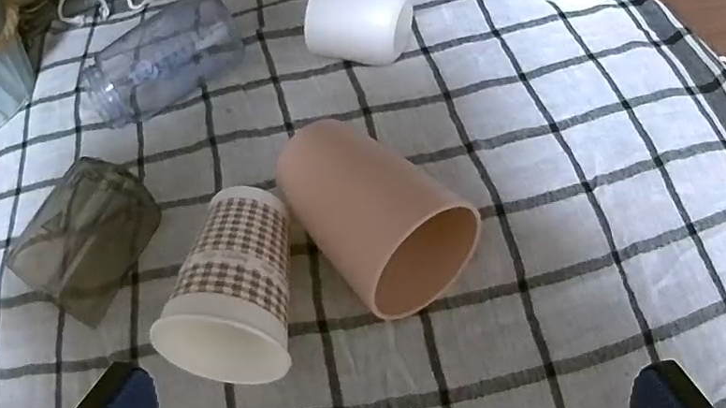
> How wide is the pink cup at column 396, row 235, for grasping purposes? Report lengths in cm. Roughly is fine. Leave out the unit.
7
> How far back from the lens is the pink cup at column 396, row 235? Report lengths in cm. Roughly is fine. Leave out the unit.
27
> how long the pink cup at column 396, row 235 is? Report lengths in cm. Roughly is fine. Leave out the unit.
12
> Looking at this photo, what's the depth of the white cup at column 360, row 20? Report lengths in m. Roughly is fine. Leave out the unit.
0.40
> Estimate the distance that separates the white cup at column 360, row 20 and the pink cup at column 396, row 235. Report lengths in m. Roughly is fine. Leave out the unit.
0.19
